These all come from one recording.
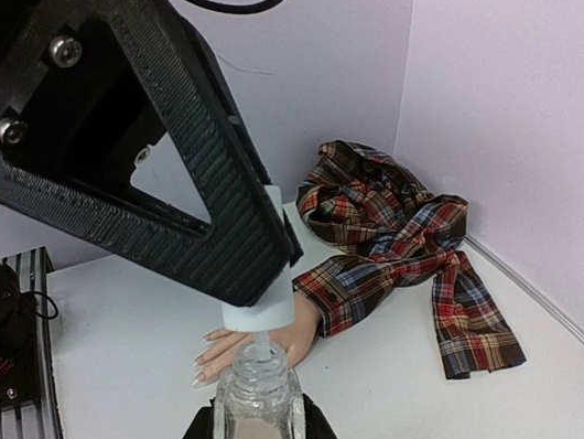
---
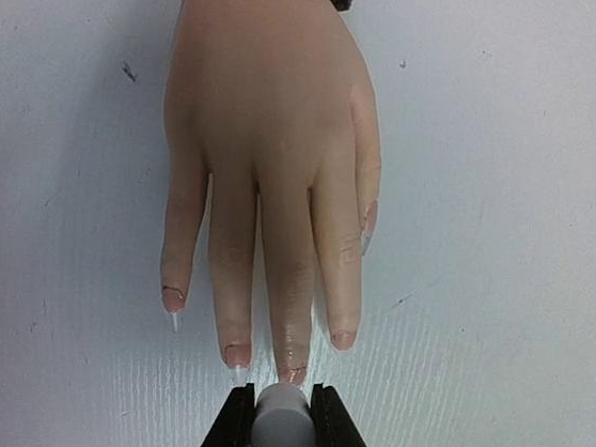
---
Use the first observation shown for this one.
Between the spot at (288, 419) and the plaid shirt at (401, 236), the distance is 540 mm.
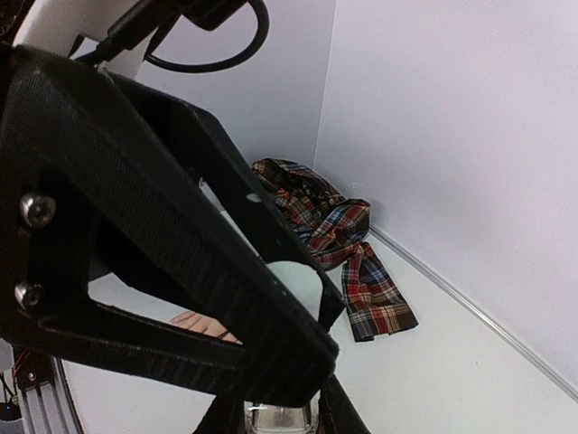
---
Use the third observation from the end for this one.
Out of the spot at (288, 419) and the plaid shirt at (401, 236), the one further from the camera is the plaid shirt at (401, 236).
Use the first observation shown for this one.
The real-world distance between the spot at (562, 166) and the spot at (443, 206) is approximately 216 mm.
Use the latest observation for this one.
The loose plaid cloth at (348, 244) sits 640 mm from the camera.
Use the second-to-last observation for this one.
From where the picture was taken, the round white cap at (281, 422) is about 73 mm away.
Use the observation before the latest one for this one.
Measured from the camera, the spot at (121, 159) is 139 mm away.
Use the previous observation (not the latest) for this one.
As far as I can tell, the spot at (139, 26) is 140 mm from the camera.
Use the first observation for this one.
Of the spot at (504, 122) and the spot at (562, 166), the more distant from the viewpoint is the spot at (504, 122).
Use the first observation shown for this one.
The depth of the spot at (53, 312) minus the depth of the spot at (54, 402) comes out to 115 mm.
